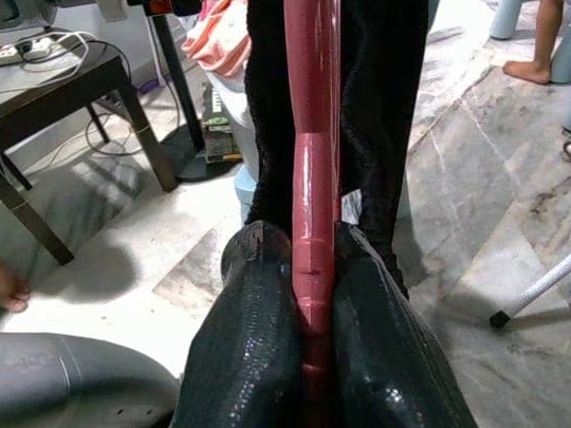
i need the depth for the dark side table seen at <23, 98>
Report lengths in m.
Estimated at 0.853 meters.
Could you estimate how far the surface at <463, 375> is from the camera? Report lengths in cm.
Roughly 81.4 centimeters.
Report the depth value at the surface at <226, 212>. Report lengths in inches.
It's 45.3 inches away.
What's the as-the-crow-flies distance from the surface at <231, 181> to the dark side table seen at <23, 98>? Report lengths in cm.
My estimate is 55.4 centimeters.
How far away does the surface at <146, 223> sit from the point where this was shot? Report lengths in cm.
The camera is 117.2 centimeters from the surface at <146, 223>.
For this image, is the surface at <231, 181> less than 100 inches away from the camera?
Yes
